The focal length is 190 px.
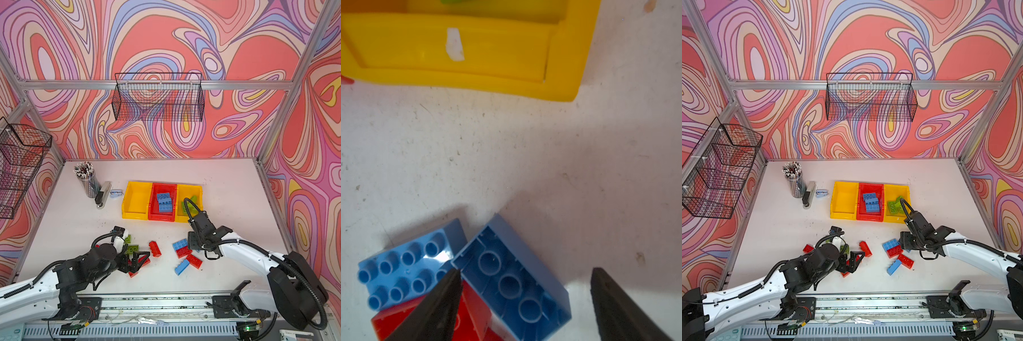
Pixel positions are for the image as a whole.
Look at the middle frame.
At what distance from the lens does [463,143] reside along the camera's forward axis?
12.9 centimetres

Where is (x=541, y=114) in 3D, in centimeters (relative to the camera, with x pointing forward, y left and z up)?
(11.7, -1.9, 3.2)

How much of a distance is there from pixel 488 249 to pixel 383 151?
0.325 ft

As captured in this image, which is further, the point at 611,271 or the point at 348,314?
the point at 348,314

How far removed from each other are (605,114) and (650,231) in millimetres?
71

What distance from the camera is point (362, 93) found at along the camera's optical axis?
14.1 cm

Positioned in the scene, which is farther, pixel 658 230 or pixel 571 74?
pixel 658 230

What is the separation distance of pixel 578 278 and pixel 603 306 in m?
0.040

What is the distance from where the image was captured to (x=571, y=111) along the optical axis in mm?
114

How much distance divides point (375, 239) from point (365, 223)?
0.014 meters

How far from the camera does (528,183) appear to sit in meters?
0.122

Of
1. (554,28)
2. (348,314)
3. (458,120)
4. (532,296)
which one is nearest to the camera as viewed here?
(554,28)

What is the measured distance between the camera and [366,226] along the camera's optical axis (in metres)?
0.148

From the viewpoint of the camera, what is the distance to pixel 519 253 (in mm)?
110

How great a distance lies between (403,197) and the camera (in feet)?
0.461

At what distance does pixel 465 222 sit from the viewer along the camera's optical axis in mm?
133

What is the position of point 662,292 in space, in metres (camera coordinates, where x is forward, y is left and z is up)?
(0.109, -0.091, -0.069)
